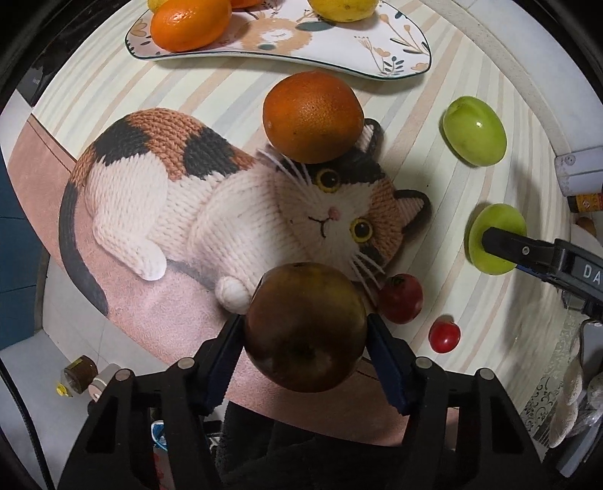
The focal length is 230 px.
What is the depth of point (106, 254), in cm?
12.3
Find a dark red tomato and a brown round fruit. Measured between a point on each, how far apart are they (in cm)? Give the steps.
Dark red tomato: at (400, 298), depth: about 12.9 cm
Brown round fruit: at (305, 328), depth: about 8.5 cm
Gap in the image plane: about 5.8 cm
Depth gap = 12.9 - 8.5 = 4.4 cm
Total distance = sqrt(gap in the image plane^2 + depth gap^2) = sqrt(5.8^2 + 4.4^2) = 7.3 cm
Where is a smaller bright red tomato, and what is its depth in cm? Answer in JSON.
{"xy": [444, 336], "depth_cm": 14.3}
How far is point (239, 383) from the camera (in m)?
0.141
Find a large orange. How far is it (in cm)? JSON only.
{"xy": [312, 117], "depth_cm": 9.2}
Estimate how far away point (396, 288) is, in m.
0.131
